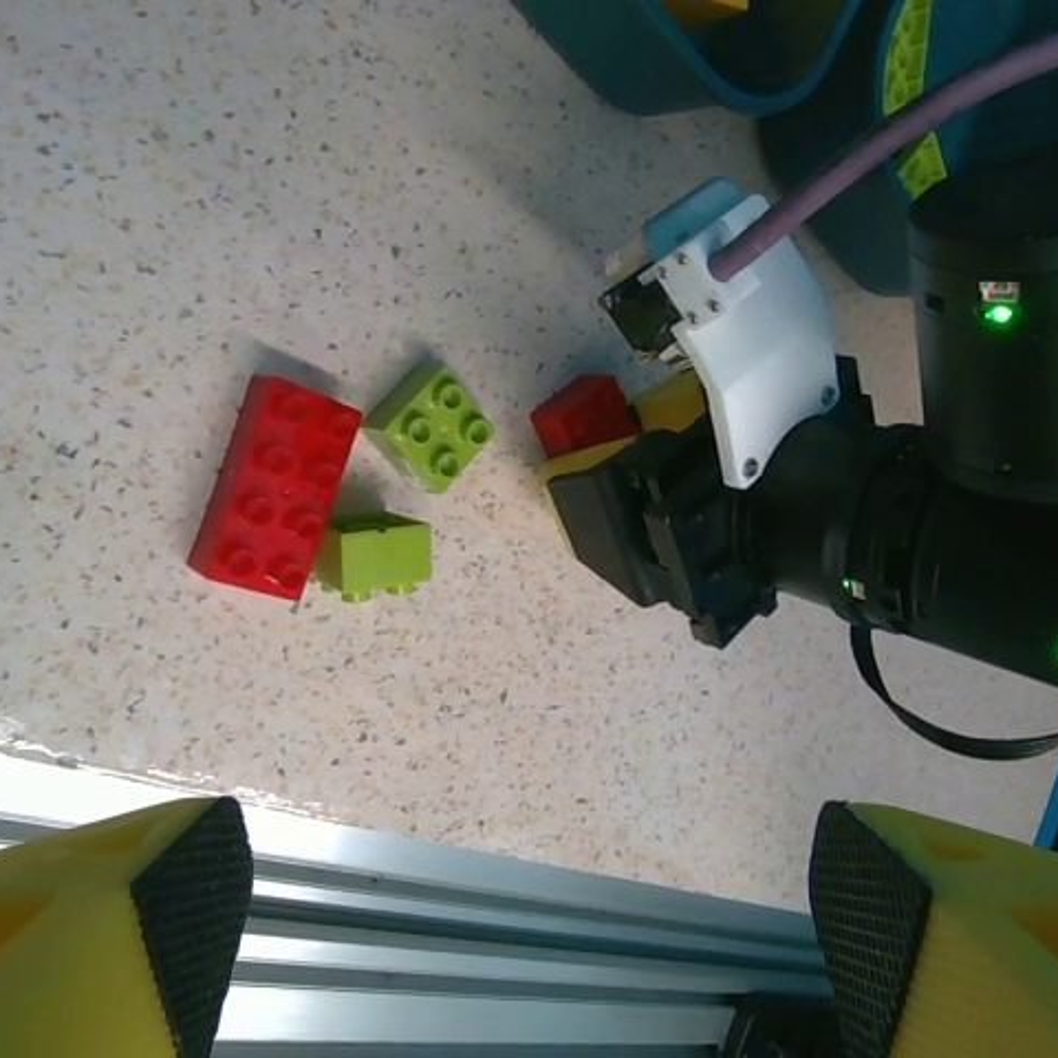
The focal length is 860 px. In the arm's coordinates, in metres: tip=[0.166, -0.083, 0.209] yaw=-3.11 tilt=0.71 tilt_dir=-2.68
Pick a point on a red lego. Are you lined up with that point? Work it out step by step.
Red lego: at (289, 446)
Going straight down, the gripper lands at: (109, 539)
Error right in the picture ≈ 0.049 m
Error up in the picture ≈ 0.026 m
Picture right, in the arm's axes = (cos(yaw), sin(yaw)) = (cos(-3.11), sin(-3.11)) = (-1.000, -0.032)
Picture up, in the arm's axes = (-sin(yaw), cos(yaw)) = (0.032, -1.000)
Move = error right × picture right + error up × picture up = 0.049 × (-1.000, -0.032) + 0.026 × (0.032, -1.000) = (-0.048, -0.028) m
New position = tip + move = (0.166, -0.083) + (-0.048, -0.028) = (0.118, -0.111) m
Length of the move = √((-0.048)² + (-0.028)²) = 0.056 m
Lined up (within 0.02 m)? 0.056 ≥ 0.02, so no
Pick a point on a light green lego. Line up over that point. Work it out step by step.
Light green lego: at (433, 428)
Going straight down, the gripper lands at: (109, 539)
Error right in the picture ≈ 0.098 m
Error up in the picture ≈ 0.029 m
Picture right, in the arm's axes = (cos(yaw), sin(yaw)) = (cos(-3.11), sin(-3.11)) = (-1.000, -0.032)
Picture up, in the arm's axes = (-sin(yaw), cos(yaw)) = (0.032, -1.000)
Move = error right × picture right + error up × picture up = 0.098 × (-1.000, -0.032) + 0.029 × (0.032, -1.000) = (-0.097, -0.032) m
New position = tip + move = (0.166, -0.083) + (-0.097, -0.032) = (0.069, -0.115) m
Length of the move = √((-0.097)² + (-0.032)²) = 0.102 m
Lined up before the move (within 0.02 m)? 0.102 ≥ 0.02, so no
